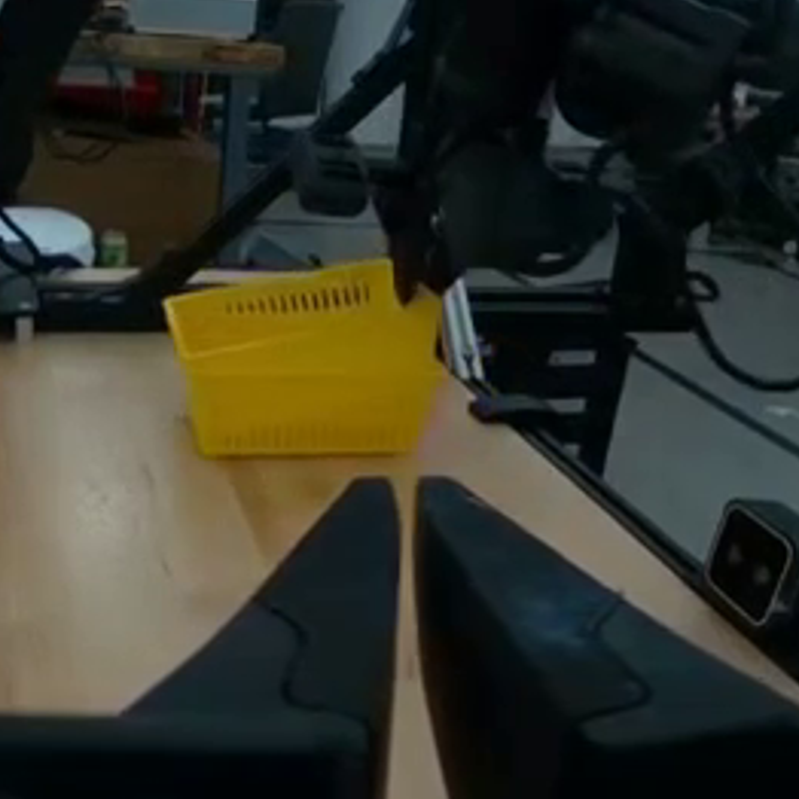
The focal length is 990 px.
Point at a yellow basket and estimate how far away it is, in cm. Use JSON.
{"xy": [303, 346], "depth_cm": 56.9}
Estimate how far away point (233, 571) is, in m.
0.461
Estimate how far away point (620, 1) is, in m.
0.444
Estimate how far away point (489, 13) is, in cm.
46.8
